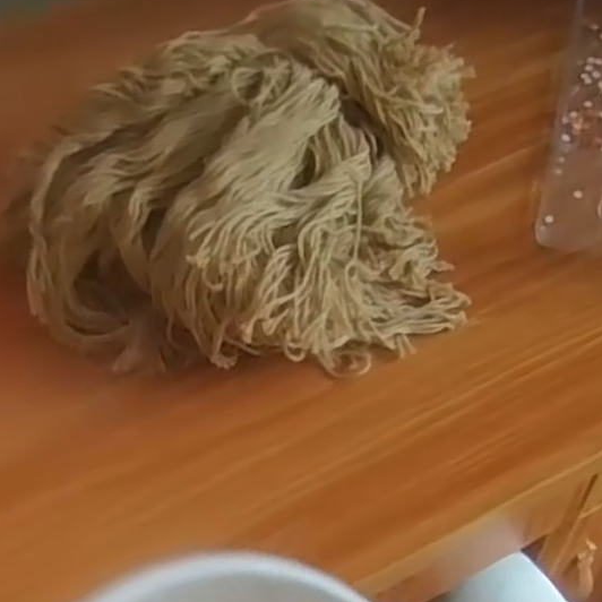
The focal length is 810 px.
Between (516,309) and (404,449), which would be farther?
(516,309)

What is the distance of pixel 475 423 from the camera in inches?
16.05

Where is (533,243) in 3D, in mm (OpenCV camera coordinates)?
(140, -34, 487)

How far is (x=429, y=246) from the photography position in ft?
1.541

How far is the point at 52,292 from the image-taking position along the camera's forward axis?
44.4cm

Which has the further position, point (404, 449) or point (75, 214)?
point (75, 214)

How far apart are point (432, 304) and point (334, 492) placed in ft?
0.412

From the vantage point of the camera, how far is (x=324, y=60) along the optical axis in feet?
1.457

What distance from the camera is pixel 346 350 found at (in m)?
0.432

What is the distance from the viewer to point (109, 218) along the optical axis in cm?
44.1

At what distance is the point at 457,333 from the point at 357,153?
4.44 inches

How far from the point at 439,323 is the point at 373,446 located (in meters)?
0.086

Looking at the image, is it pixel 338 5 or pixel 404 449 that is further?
pixel 338 5

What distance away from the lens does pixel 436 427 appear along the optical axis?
40.6cm

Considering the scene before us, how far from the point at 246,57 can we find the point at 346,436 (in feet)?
0.683

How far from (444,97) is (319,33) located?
0.085 meters

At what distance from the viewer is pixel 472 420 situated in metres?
0.409

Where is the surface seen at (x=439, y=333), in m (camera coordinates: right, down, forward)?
(0.076, 0.018, 0.444)

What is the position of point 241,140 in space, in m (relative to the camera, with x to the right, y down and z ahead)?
(-0.030, -0.080, 0.419)

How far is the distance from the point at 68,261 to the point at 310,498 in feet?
0.599

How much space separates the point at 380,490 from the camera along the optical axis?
1.263 feet
